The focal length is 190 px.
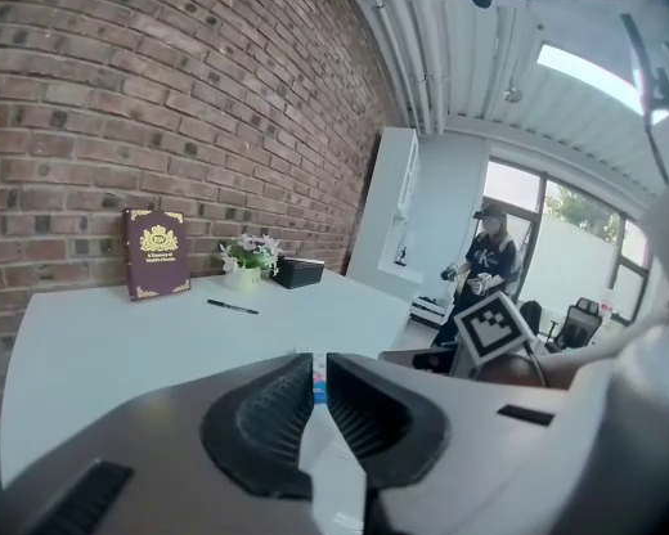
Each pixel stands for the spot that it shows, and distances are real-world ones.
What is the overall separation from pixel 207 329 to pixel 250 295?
217mm

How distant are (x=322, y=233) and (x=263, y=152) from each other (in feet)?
2.132

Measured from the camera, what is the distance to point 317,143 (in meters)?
0.865

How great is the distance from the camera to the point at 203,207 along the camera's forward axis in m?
0.517

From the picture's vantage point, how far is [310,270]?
0.776 metres

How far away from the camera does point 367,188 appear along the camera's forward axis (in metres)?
1.605

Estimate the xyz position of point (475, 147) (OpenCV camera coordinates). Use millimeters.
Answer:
(1898, -1542, 1997)

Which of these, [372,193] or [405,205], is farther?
[405,205]

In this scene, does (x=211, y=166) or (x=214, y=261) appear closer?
(x=211, y=166)

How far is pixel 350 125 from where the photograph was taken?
41.53 inches

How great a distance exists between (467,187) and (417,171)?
854 millimetres

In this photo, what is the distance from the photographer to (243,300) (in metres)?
0.534

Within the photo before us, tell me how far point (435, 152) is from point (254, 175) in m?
2.573

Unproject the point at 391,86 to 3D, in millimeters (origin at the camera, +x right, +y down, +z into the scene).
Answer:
(597, -1728, 1402)

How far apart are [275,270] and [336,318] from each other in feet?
0.828

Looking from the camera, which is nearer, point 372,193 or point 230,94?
point 230,94

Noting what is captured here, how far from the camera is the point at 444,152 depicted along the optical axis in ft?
7.077

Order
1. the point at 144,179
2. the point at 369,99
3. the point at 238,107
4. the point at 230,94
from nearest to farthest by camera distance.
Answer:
the point at 144,179, the point at 230,94, the point at 238,107, the point at 369,99

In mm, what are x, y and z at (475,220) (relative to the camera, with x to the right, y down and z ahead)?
(1824, -577, 2178)

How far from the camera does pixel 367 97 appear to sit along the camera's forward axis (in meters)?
1.103

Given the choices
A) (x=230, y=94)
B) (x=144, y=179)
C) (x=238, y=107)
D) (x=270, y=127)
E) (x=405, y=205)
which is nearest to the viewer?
(x=144, y=179)

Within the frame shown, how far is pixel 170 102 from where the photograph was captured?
0.296 m

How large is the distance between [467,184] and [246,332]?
2852 mm
